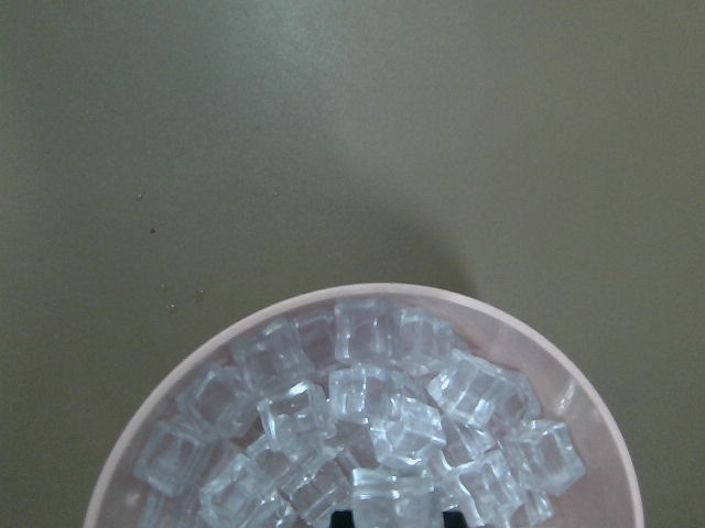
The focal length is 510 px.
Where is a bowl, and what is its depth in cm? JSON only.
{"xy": [603, 499], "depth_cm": 20.1}
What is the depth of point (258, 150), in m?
0.26
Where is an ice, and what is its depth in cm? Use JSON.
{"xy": [174, 455], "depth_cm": 19.0}
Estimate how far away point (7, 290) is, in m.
0.25
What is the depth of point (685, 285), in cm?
29.7
